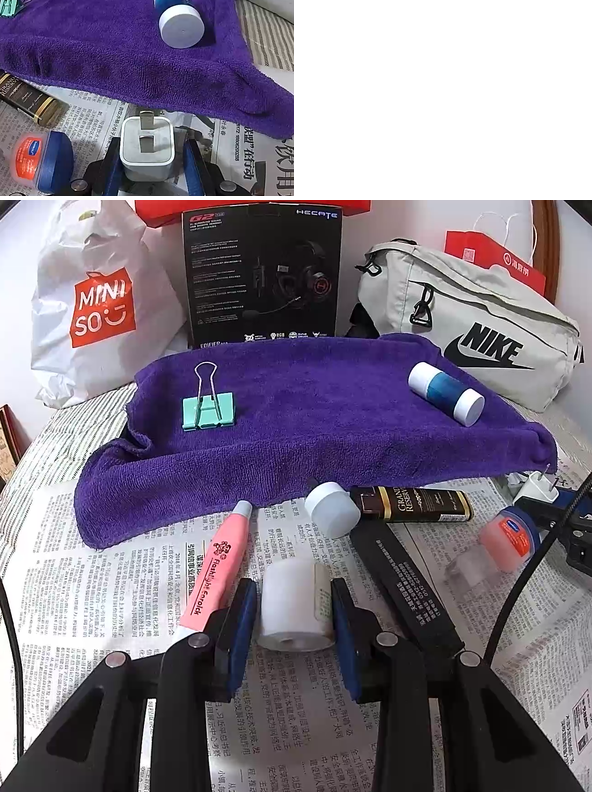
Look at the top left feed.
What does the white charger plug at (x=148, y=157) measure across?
1.1 inches

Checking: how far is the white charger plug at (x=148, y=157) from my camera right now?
3.9 inches

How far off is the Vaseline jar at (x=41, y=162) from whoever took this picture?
3.8 inches

